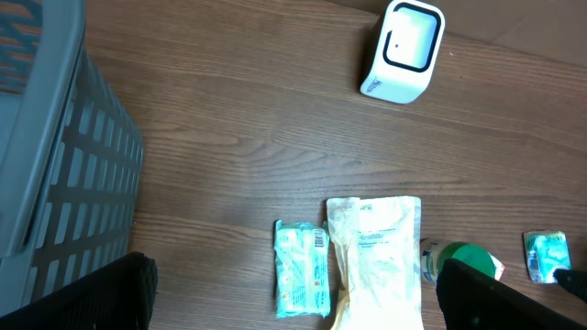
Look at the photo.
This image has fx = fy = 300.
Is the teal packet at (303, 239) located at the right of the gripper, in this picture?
Yes.
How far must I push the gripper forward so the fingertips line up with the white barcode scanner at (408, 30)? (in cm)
Around 38.5cm to go.
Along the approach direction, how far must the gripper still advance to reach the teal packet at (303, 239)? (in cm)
24.7cm ahead.
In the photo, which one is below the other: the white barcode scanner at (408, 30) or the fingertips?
In the photo, the fingertips are below the white barcode scanner at (408, 30).
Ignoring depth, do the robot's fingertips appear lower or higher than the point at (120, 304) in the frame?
In the frame, the robot's fingertips appear higher than the point at (120, 304).
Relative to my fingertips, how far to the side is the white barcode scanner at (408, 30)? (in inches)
About 6.3in right.
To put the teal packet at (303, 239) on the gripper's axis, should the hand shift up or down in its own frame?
You'd move down.
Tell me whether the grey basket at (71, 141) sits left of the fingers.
Yes.
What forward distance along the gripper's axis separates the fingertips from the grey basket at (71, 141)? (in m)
Looks like 0.100m.
